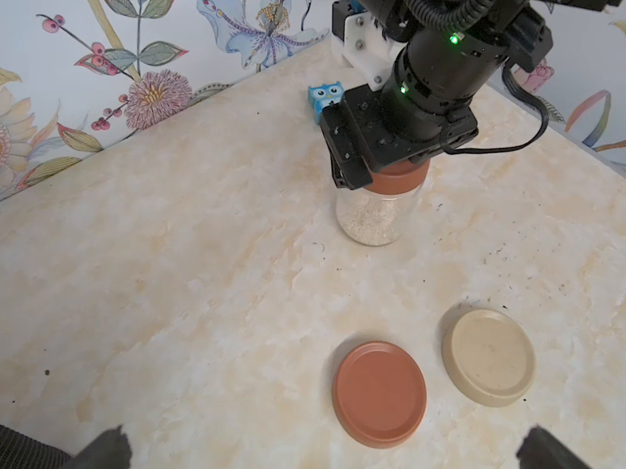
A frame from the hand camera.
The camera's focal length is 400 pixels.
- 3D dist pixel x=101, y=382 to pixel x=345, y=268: 25 cm.
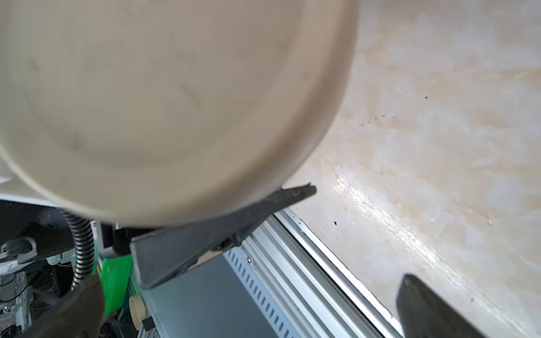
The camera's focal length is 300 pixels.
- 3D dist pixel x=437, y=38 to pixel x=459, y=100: 6 cm.
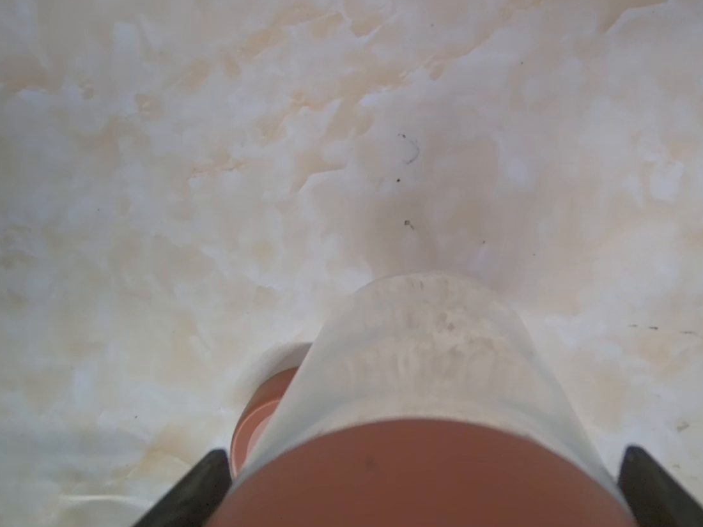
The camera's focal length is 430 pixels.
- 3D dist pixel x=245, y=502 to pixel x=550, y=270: 16 cm.
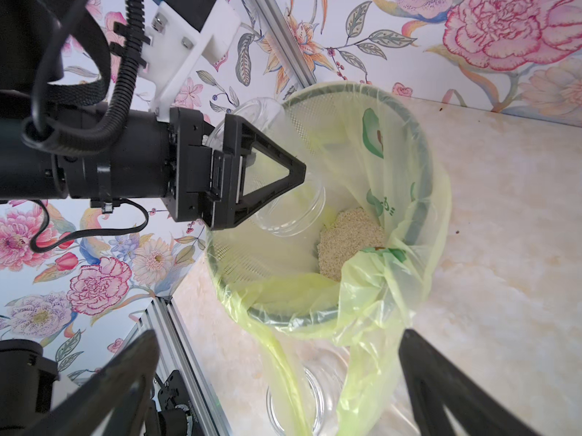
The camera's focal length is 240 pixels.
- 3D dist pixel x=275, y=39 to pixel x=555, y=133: 56 cm.
